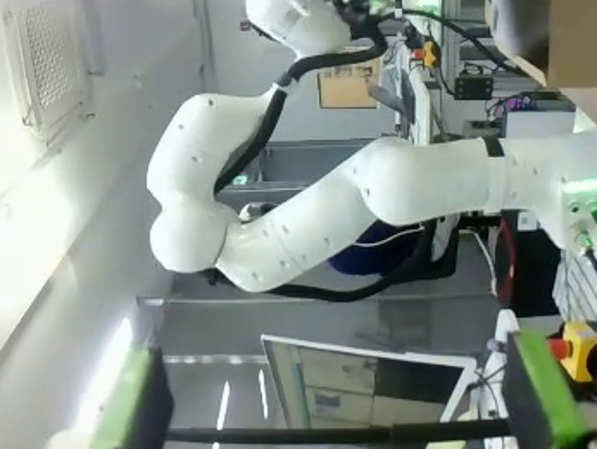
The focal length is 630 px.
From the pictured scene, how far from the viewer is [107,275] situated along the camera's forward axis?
3.605 m

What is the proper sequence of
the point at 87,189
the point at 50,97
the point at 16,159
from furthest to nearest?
the point at 87,189, the point at 50,97, the point at 16,159

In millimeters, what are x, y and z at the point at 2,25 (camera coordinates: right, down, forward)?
(-1301, -857, 2403)

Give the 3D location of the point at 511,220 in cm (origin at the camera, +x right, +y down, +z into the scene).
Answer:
(80.4, -1.0, 224.8)

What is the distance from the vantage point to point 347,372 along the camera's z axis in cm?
105.4

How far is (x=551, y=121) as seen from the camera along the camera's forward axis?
2320mm

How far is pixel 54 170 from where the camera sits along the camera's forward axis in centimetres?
290.9

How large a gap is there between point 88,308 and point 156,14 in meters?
2.392

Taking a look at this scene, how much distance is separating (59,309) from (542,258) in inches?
90.04

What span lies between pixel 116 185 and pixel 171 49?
1.642 meters

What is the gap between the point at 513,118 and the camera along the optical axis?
2.337 metres

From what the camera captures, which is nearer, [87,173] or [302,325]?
[87,173]

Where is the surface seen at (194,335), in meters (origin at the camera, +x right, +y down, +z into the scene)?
(-0.686, 0.737, 4.007)

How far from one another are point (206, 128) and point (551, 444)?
0.876 m

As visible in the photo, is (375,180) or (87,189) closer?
(375,180)

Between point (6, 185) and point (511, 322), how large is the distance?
219.6cm

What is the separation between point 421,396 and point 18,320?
6.684 ft

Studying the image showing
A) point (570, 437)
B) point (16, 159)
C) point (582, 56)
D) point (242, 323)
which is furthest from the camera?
point (242, 323)

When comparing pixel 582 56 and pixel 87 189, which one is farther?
pixel 87 189

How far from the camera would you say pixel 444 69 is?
2.234 m

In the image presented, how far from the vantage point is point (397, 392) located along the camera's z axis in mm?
1096

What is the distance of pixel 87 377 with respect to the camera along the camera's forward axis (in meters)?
3.237

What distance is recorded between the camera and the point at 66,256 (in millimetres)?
3087
